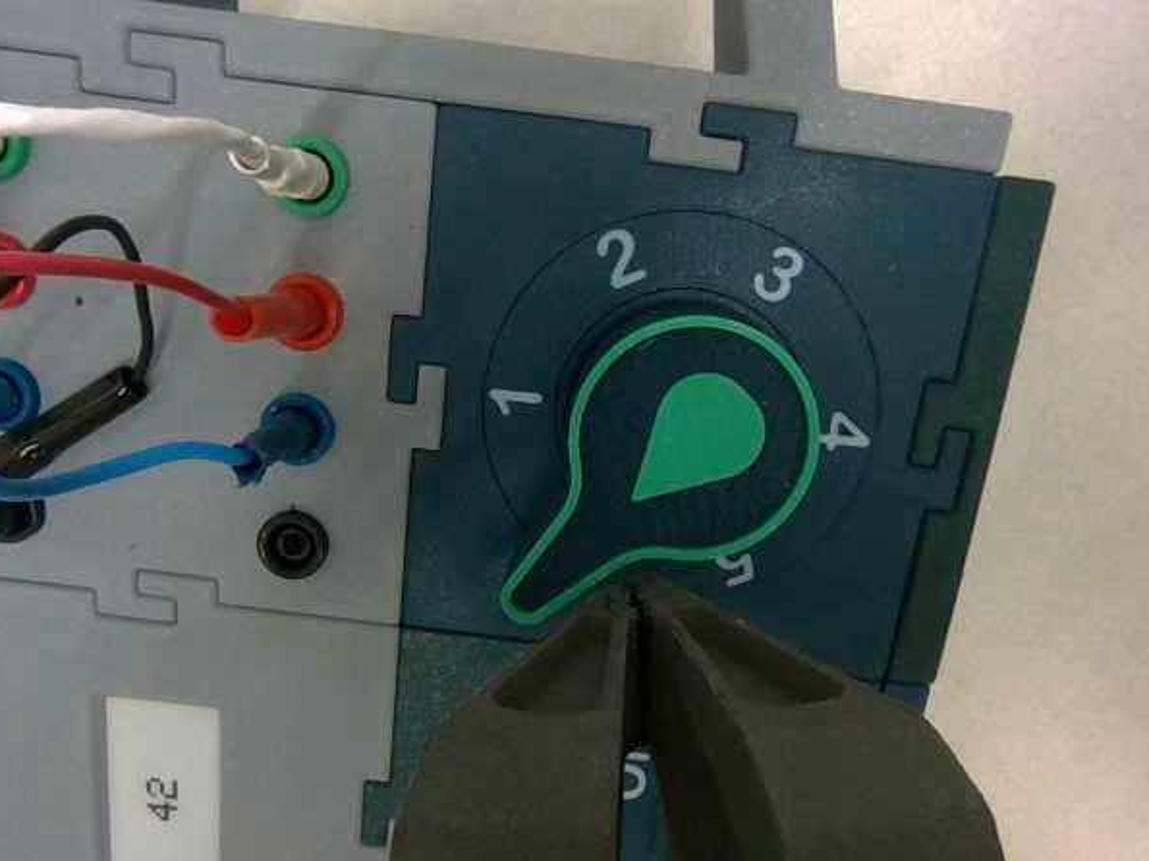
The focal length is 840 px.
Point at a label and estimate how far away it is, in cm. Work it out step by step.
Position in the image: (161, 734)
Edges: (109, 797), (219, 797)
Apparent size = 219 - 109 = 110 px
Physical size ≈ 2.4 cm
Distance = focal length · physical size / apparent size = 840 · 2.4 / 110 = 18.3 cm
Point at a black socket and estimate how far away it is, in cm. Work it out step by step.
Position in the image: (292, 539)
Edges: (257, 544), (327, 544)
Apparent size = 327 - 257 = 70 px
Physical size ≈ 1.3 cm
Distance = focal length · physical size / apparent size = 840 · 1.3 / 70 = 15.6 cm
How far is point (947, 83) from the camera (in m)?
0.222
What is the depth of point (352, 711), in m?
0.175
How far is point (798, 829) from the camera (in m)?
0.070
